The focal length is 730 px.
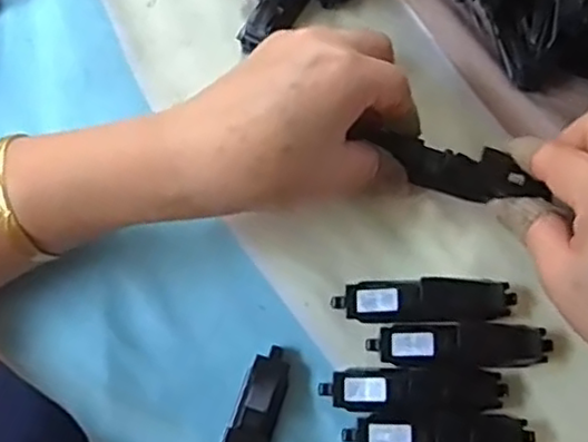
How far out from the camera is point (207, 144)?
278 millimetres

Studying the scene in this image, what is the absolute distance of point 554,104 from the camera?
0.362 meters

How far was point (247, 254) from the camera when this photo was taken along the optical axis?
0.344m

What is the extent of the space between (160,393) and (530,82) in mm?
230

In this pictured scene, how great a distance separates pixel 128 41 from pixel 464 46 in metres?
0.169

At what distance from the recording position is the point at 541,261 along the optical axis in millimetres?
301

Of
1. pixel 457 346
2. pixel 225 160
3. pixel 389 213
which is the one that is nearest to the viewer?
pixel 225 160

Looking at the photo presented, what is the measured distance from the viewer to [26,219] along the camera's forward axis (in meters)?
0.286

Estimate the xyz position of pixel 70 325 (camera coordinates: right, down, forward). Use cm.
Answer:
(-10.0, 4.7, 32.8)

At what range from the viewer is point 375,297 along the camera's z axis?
1.066ft

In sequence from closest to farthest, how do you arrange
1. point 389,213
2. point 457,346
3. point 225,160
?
1. point 225,160
2. point 457,346
3. point 389,213

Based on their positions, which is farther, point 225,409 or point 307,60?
point 225,409

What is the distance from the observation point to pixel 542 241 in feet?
1.004

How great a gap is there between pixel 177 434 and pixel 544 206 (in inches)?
7.55

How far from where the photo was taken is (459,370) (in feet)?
1.036

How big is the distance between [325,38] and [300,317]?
0.127 metres

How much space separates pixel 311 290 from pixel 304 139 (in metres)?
0.087

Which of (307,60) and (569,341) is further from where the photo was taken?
(569,341)

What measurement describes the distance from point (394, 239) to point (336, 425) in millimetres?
90

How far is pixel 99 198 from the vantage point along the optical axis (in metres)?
0.281

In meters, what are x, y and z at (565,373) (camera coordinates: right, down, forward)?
(0.124, 0.070, 0.329)

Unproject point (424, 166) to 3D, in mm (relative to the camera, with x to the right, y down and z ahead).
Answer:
(62, -26, 343)

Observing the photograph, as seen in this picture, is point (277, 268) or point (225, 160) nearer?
point (225, 160)
